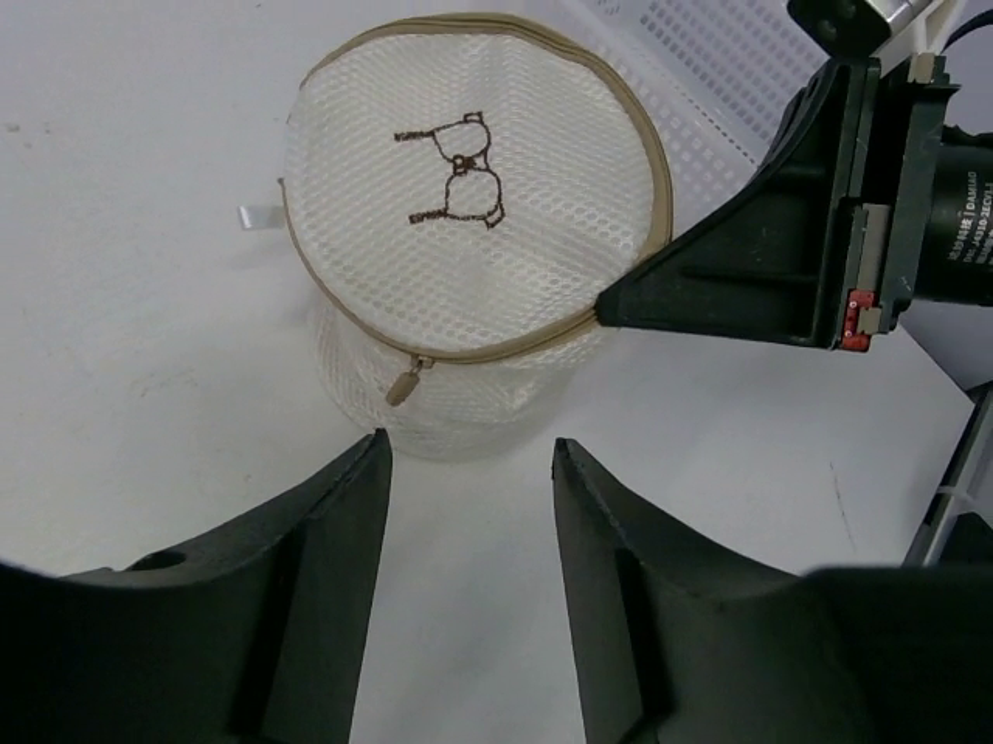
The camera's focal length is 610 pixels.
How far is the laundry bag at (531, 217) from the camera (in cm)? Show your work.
Real size ≈ 15.4 cm
Edges: (306, 268), (670, 186)
Size in pixels = √((670 - 306)² + (268 - 186)²) = 373 px
Distance from the camera = focal length · real size / size in pixels = 610 · 15.4 / 373 = 25.2 cm
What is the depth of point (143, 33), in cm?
39.2
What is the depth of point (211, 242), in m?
0.346
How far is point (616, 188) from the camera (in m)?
0.249
